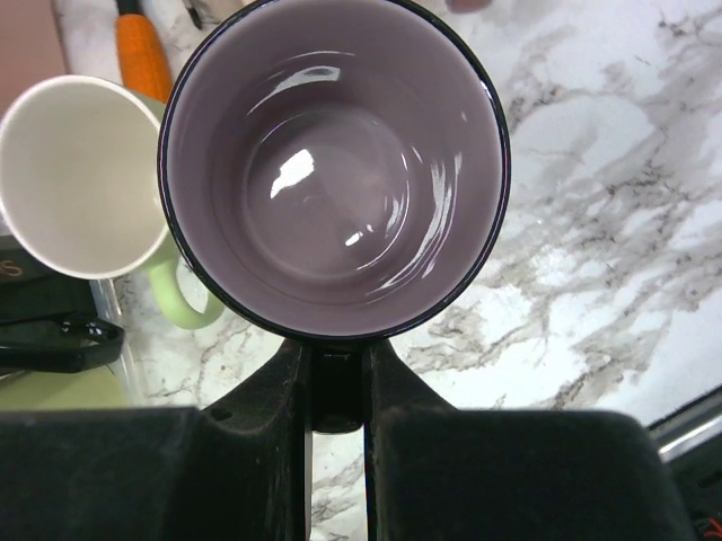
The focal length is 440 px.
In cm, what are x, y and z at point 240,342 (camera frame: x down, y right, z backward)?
(4.5, -8.1, -29.1)

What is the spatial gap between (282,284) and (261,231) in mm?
20

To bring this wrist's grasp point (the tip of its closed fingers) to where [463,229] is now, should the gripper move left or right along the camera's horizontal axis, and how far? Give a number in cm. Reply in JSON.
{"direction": "right", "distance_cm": 3.3}

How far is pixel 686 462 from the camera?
0.901 ft

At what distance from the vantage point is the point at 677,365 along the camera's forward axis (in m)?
0.27

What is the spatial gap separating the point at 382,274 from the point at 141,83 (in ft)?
0.66

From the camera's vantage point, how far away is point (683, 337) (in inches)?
10.44

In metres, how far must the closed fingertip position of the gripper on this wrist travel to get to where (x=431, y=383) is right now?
0.15

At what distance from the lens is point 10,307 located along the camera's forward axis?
23.2 cm

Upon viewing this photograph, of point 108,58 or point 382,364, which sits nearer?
point 382,364

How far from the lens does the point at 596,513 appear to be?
3.0cm

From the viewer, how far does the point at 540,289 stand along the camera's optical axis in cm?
26.8

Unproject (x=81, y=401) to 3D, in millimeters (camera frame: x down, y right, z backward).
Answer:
(78, -172, -265)

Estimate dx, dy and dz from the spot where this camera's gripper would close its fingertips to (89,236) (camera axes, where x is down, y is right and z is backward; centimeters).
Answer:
(-3.7, -12.4, -5.8)

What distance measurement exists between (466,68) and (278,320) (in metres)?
0.08

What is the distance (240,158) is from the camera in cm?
13.5

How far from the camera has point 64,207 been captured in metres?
0.20

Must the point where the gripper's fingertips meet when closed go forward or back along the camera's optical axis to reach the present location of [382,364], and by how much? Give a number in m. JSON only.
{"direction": "back", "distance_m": 0.045}

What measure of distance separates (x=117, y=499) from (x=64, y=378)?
11.47 inches

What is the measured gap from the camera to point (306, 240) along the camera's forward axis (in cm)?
14.3

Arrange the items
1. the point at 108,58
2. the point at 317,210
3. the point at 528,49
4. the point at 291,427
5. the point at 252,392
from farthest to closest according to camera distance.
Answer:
the point at 108,58 → the point at 528,49 → the point at 317,210 → the point at 252,392 → the point at 291,427

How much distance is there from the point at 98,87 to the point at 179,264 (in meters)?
0.14

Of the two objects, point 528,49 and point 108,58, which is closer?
point 528,49

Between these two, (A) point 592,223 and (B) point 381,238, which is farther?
(A) point 592,223

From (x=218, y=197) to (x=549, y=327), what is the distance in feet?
0.72

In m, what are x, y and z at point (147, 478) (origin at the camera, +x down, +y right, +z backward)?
(0.015, -0.016, -0.032)

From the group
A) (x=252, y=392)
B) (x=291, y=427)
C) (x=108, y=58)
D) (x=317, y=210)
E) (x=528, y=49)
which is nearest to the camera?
(x=291, y=427)
